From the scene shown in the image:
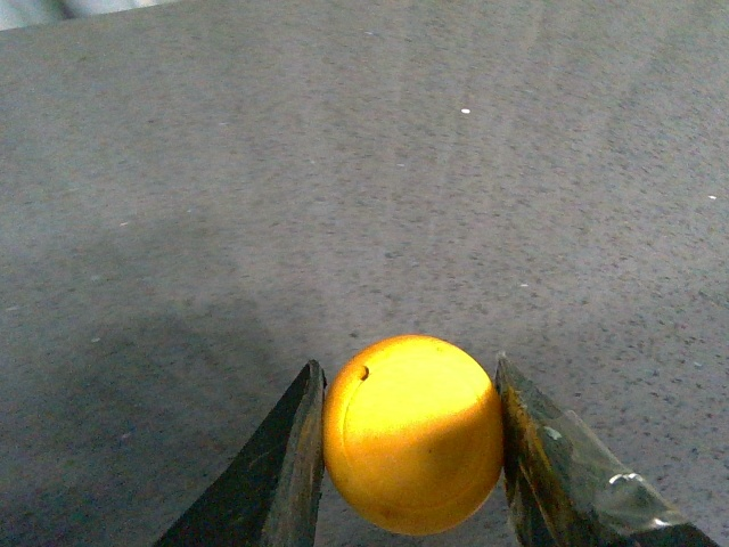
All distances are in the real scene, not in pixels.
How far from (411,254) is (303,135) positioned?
0.131 m

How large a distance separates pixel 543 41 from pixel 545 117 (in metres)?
0.103

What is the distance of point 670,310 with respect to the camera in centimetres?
26.0

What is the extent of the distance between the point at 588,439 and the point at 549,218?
0.254 m

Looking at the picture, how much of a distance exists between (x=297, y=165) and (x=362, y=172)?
4.7 centimetres

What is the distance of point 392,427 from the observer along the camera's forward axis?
8.4 cm

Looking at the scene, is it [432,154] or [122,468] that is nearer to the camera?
[122,468]

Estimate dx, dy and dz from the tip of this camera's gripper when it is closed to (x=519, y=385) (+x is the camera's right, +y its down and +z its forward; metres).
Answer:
(0.021, -0.001, -0.015)

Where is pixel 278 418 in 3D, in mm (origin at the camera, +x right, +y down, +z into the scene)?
(-15, 23, 77)

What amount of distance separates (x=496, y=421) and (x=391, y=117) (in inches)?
11.94

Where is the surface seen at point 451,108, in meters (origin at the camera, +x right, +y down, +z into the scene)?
(0.068, -0.134, 0.355)

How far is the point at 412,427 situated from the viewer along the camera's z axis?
0.274ft

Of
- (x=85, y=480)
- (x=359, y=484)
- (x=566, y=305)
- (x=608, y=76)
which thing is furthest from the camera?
(x=608, y=76)

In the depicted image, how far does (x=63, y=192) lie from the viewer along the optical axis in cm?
31.3

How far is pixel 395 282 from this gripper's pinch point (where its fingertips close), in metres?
0.174

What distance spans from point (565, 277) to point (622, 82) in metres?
0.209

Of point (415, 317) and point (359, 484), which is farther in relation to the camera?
point (415, 317)

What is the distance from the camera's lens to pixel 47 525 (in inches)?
8.20

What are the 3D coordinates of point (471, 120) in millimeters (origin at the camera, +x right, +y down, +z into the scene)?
(82, -123, 349)

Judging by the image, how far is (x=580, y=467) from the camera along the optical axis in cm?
6.5

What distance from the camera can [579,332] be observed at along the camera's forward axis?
254mm

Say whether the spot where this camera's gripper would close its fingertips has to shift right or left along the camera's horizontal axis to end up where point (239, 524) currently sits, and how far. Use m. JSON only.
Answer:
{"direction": "left", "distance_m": 0.025}

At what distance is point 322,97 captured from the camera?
0.362 metres

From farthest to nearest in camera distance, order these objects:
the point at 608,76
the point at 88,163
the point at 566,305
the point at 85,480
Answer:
the point at 608,76 → the point at 88,163 → the point at 566,305 → the point at 85,480

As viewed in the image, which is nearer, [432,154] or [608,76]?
[432,154]

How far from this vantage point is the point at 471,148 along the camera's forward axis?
333 mm

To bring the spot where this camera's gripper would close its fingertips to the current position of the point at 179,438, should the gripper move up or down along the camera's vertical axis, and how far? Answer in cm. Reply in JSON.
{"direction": "down", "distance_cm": 5.8}
